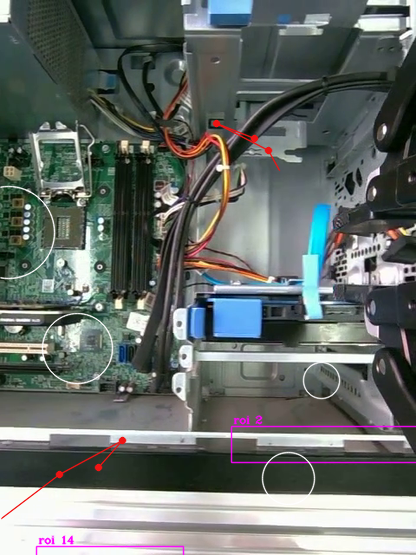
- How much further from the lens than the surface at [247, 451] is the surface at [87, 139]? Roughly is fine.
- 158 millimetres
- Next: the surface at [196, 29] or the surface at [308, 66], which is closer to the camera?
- the surface at [196, 29]
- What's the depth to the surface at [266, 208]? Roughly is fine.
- 353 millimetres
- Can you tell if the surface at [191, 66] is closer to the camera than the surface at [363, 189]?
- yes
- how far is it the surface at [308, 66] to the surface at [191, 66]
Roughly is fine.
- 82 millimetres
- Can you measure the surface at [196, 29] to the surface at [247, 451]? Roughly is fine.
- 235 millimetres
